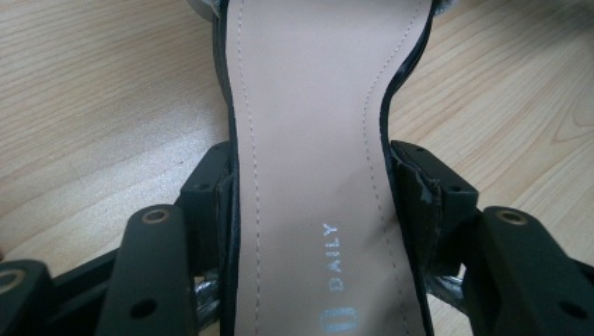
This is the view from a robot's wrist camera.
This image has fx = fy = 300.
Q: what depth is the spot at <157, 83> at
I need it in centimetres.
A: 14.9 centimetres
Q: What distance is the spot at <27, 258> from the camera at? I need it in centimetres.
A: 12.1 centimetres
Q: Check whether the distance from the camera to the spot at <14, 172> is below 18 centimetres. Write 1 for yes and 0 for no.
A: 1
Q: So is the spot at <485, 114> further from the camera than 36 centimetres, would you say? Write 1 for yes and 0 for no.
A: 0
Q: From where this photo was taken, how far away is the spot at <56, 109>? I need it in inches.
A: 5.3 inches
